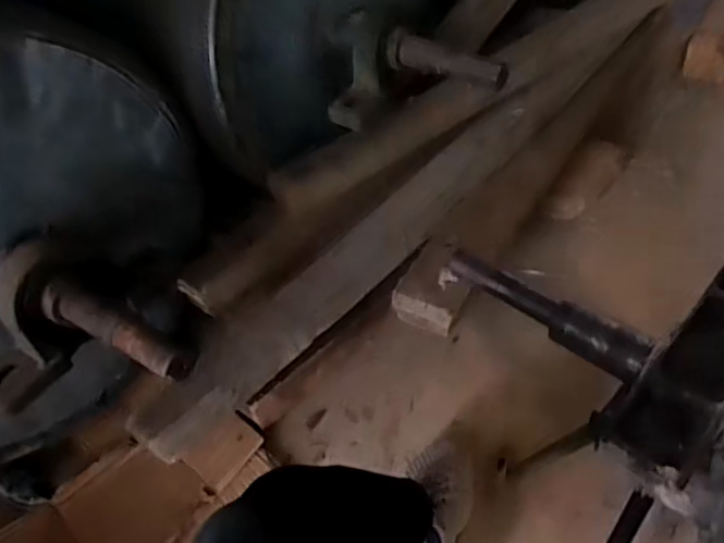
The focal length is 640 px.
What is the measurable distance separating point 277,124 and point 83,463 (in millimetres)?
644

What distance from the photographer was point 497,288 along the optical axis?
62.5 cm

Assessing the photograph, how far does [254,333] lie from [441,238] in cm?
34.0

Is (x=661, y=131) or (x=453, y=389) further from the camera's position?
(x=661, y=131)

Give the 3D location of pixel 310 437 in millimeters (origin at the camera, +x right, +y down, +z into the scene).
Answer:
(-79, 263, 1022)

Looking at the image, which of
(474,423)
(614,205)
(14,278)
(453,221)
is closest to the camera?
(14,278)

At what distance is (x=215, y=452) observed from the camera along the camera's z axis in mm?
1003

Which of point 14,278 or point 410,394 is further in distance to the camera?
point 410,394

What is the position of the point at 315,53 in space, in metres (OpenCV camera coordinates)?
(-0.072, -0.345, 1.042)

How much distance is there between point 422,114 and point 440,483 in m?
0.634

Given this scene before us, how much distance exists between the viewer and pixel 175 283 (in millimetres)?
948

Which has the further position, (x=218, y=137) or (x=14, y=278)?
(x=218, y=137)

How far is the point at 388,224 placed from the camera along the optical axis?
1074 millimetres

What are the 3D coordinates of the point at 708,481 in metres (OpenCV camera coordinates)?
(0.263, 0.160, 0.460)

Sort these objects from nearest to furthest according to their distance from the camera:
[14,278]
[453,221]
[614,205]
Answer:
[14,278]
[453,221]
[614,205]

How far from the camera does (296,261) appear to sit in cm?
110.1

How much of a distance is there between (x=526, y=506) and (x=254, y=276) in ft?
1.799

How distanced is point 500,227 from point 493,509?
0.447 m

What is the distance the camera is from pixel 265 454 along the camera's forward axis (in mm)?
1003

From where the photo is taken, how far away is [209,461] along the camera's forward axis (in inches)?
39.42

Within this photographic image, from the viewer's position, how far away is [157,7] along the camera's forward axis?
0.917 meters

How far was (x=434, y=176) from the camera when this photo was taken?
1145 millimetres

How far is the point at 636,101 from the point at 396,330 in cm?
78.5
